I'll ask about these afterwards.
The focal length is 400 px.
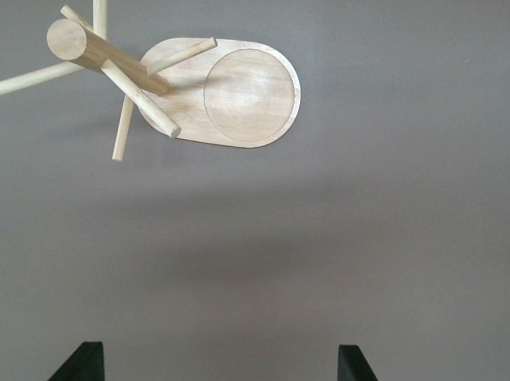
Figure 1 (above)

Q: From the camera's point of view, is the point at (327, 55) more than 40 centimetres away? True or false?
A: true
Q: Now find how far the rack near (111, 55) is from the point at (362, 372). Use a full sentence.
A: Taking depth into account, the point at (362, 372) and the rack near (111, 55) are 27.2 centimetres apart.
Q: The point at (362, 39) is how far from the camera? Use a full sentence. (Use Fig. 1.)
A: In camera coordinates, the point at (362, 39) has a depth of 52.6 centimetres.
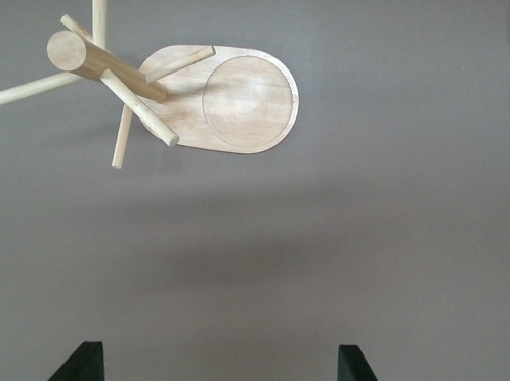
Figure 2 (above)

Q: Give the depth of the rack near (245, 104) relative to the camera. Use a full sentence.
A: The rack near (245, 104) has a depth from the camera of 53.0 centimetres.
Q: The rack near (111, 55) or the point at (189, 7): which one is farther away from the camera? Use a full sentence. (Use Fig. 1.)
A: Looking at the rack near (111, 55) and the point at (189, 7), the one further back is the point at (189, 7).
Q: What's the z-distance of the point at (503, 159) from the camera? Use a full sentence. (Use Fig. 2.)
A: The camera sees the point at (503, 159) at a depth of 56.2 centimetres.
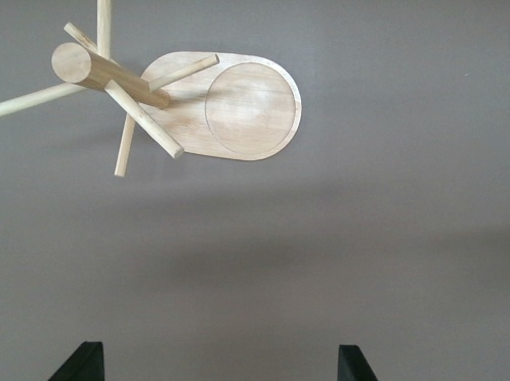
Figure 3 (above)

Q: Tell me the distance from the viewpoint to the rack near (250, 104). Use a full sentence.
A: The picture puts the rack near (250, 104) at a depth of 52.8 centimetres.
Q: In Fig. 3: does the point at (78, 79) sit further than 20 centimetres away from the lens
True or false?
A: true
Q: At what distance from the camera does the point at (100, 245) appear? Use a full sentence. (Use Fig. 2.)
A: The picture puts the point at (100, 245) at a depth of 55.6 centimetres.
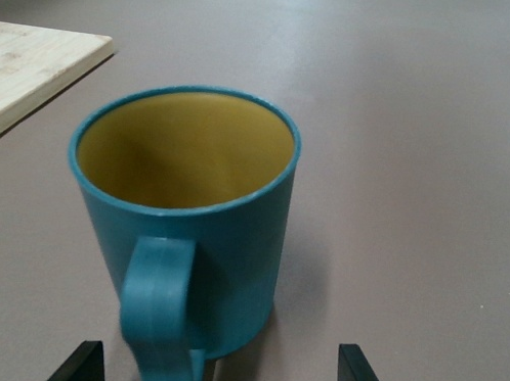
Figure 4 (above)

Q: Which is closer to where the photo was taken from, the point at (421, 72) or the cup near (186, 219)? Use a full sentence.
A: For the point at (421, 72) versus the cup near (186, 219), closer to the camera is the cup near (186, 219).
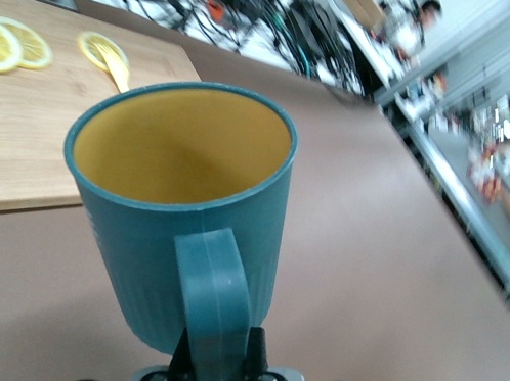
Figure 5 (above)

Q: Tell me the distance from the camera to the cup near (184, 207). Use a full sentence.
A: Relative to the camera, the cup near (184, 207) sits at a depth of 10.8 centimetres.
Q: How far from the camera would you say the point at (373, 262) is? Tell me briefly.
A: The point at (373, 262) is at a depth of 69.5 centimetres.
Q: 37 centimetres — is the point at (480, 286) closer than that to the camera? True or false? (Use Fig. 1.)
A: false
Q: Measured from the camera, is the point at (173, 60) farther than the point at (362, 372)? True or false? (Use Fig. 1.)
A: true
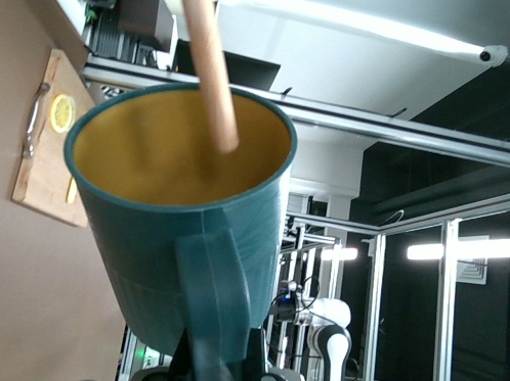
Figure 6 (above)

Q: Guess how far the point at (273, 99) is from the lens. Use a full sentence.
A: The camera sees the point at (273, 99) at a depth of 75.3 centimetres.
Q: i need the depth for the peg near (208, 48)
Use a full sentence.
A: The distance from the camera to the peg near (208, 48) is 13.2 centimetres.
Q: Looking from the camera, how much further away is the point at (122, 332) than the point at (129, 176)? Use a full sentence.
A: The range offset of the point at (122, 332) beyond the point at (129, 176) is 152.1 centimetres.
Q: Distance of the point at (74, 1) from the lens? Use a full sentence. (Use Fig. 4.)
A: The z-distance from the camera to the point at (74, 1) is 57.3 centimetres.
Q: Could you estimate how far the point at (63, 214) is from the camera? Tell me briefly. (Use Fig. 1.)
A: The depth at the point at (63, 214) is 54.6 centimetres.
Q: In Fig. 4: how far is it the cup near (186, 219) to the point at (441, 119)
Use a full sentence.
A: The distance separating the cup near (186, 219) and the point at (441, 119) is roughly 31.4 centimetres.
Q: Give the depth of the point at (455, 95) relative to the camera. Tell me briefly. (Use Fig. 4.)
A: The depth of the point at (455, 95) is 39.7 centimetres.
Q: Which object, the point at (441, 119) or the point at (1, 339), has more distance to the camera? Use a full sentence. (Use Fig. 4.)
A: As for the point at (441, 119) and the point at (1, 339), the farther away is the point at (441, 119).
